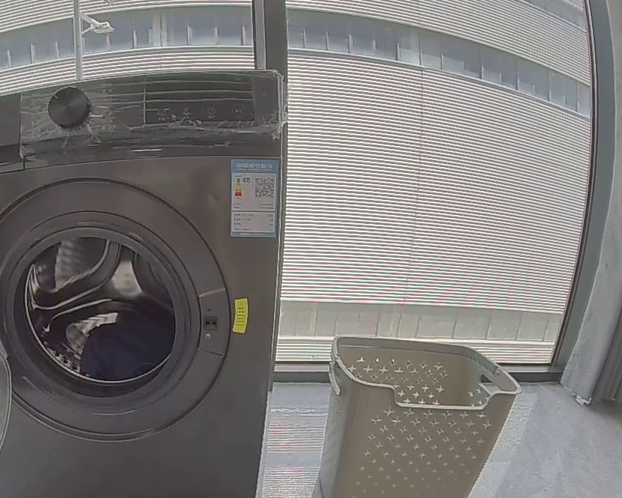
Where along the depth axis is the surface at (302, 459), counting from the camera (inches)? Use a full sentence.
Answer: From the viewpoint of this photo, the surface at (302, 459) is 37.6 in away.
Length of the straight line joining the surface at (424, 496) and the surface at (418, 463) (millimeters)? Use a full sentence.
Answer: As the crow flies, the surface at (424, 496) to the surface at (418, 463) is 99 mm.
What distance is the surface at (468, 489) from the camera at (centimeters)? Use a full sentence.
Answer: The distance from the camera to the surface at (468, 489) is 77.4 cm.
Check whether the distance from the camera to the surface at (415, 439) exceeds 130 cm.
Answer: no
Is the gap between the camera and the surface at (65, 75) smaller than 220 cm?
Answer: yes
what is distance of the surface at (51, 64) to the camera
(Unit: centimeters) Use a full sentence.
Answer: Relative to the camera, the surface at (51, 64) sits at a depth of 110.4 cm.
